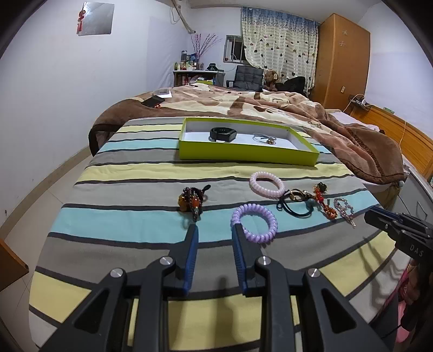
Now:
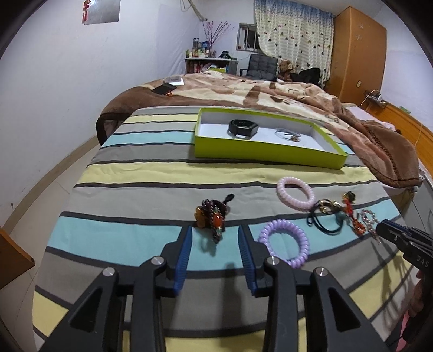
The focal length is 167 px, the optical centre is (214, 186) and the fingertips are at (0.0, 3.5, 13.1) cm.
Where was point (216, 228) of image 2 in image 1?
[194, 208]
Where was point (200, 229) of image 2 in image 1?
[183, 212]
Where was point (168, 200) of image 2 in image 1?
[156, 192]
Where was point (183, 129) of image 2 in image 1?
[170, 136]
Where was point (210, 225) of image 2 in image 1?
[190, 209]
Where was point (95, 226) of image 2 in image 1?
[94, 213]
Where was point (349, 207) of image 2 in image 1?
[319, 195]
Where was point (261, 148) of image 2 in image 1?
[237, 149]
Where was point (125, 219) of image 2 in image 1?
[120, 207]
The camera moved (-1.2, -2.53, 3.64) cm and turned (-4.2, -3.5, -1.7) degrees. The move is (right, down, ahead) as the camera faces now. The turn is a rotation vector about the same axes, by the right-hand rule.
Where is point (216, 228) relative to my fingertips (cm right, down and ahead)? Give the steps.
Match in image 1: (194, 208)
Lens distortion: small
With the camera's turn undone = (194, 208) rotated by (4.2, 3.5, 1.7) degrees = (204, 195)
Shift in y = 195 - 228 = -33 px
Pixels from centre = 195 - 186 = 9 px
Depth = (focal length · move down - pixels from centre · move ahead) / shift = (167 · (-2.53) - 9 · 3.64) / (-33) = (-422.51 - 32.76) / (-33) = -455.27 / (-33) = 13.8 cm
Right of the camera = (x - centre x) · depth / focal length = (216 - 214) · 13.8 / 167 = 0.2 cm
Down from the camera = (y - centre y) · depth / focal length = (228 - 186) · 13.8 / 167 = 3.5 cm
Offset = (right, down, depth) - fingertips = (0.2, 3.5, 13.8) - (0.0, 3.5, 13.1) = (0.2, 0.0, 0.7) cm
Between the fingers? maybe
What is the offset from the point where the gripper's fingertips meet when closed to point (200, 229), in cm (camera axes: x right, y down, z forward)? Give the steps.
Match in image 1: (183, 212)
Lens distortion: small
With the camera's turn undone = (183, 212) rotated by (4.2, 3.5, 1.7) degrees = (193, 199)
Shift in y = 199 - 229 = -30 px
Pixels from centre = 199 - 186 = 13 px
Depth = (focal length · move down - pixels from centre · move ahead) / shift = (167 · (-2.53) - 13 · 3.64) / (-30) = (-422.51 - 47.32) / (-30) = -469.83 / (-30) = 15.7 cm
Right of the camera ≈ -1.3 cm
Down from the camera ≈ 4.2 cm
Offset = (right, down, depth) - fingertips = (-1.3, 4.2, 15.7) - (0.0, 3.5, 13.1) = (-1.3, 0.7, 2.6) cm
Between the fingers? no
